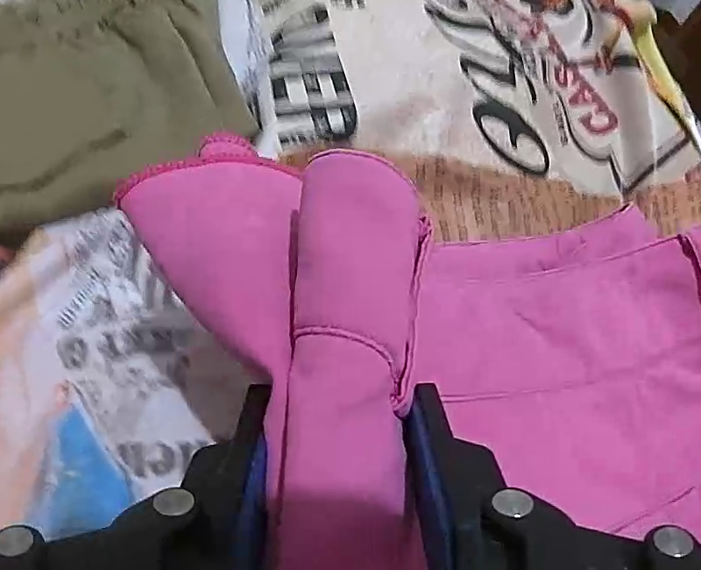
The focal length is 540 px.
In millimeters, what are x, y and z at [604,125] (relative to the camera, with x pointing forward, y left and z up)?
(387, -204, 126)

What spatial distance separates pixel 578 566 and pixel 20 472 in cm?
19.4

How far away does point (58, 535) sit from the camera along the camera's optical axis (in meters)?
0.15

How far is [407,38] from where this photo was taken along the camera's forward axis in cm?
31.0

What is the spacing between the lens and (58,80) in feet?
0.90

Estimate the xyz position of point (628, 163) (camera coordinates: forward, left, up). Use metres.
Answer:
(0.376, -0.219, 0.094)

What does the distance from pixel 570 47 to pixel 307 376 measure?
1.378ft

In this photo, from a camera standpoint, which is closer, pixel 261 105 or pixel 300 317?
pixel 300 317

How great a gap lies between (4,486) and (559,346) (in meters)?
0.21

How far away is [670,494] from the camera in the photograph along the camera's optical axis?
14.9 cm

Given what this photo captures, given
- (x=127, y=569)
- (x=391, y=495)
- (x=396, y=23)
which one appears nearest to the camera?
(x=127, y=569)

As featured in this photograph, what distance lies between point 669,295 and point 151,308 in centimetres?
21.8

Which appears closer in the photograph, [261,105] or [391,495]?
[391,495]

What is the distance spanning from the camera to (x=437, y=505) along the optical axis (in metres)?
0.08

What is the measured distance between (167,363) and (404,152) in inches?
6.54

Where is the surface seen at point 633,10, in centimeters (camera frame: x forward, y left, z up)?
(43.6, -28.6, 27.1)

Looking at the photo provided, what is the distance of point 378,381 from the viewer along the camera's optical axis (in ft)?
0.36

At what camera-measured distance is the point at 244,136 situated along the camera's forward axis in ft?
0.87

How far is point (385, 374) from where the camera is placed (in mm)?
112

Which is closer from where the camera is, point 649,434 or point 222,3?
point 649,434

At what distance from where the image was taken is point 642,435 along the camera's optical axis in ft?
0.52

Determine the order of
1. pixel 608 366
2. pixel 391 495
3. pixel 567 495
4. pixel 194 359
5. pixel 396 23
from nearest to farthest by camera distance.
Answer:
pixel 391 495
pixel 567 495
pixel 608 366
pixel 194 359
pixel 396 23

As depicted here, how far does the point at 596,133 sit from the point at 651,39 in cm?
21.8
